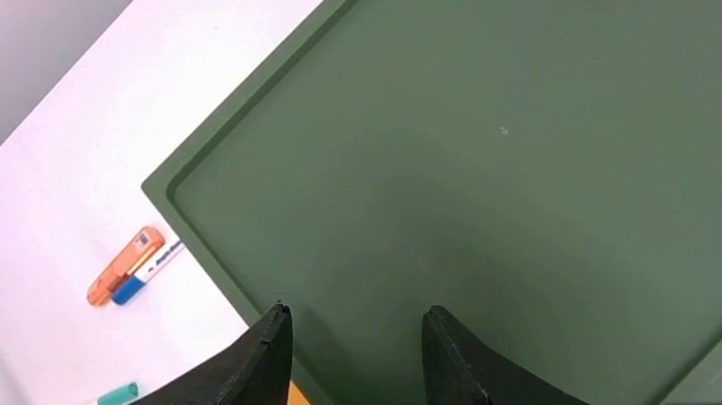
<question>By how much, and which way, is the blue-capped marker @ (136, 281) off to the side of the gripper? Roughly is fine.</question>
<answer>Left: 19 cm.</answer>
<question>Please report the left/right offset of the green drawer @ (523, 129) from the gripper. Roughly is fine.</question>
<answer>Right: 5 cm.</answer>
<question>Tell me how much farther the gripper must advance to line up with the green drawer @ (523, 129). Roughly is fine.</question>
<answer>About 5 cm.</answer>
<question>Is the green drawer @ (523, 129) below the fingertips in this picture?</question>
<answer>No.</answer>
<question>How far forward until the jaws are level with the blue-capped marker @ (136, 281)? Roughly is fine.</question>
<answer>About 19 cm.</answer>
